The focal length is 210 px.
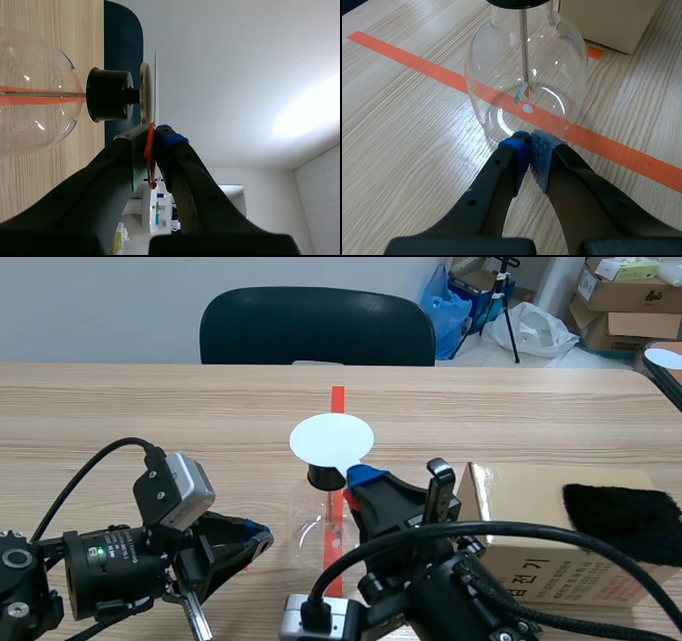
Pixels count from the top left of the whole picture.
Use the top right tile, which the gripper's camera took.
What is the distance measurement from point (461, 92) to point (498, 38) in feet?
0.39

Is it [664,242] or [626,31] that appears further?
[626,31]

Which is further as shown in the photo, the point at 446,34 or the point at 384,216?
the point at 446,34

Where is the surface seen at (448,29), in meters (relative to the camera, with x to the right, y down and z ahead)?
(-0.093, -0.144, 0.292)

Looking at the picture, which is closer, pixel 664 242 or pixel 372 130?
pixel 664 242

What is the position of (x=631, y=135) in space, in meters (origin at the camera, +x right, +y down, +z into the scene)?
(0.106, 0.004, 0.187)

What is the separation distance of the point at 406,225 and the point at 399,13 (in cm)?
32.4

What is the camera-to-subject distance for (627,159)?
176 millimetres

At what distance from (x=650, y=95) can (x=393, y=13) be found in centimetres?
38.1

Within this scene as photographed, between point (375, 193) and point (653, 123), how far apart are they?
25.5cm

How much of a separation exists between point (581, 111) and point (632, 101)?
0.05 m

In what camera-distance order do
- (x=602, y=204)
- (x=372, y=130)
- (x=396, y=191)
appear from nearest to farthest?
(x=602, y=204)
(x=396, y=191)
(x=372, y=130)

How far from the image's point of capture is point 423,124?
21.0 cm

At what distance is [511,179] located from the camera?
99mm

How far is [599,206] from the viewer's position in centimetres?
6.7

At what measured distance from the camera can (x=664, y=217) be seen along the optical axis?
5.94 inches

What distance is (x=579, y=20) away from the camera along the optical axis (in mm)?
245

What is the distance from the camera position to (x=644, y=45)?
24.8cm

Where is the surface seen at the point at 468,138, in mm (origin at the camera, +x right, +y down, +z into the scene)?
(-43, 7, 197)

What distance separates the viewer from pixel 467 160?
18.6 cm

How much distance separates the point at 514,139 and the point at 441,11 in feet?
0.98

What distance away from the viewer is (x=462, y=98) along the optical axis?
22.4 cm

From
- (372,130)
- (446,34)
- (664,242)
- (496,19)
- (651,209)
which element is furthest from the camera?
(446,34)
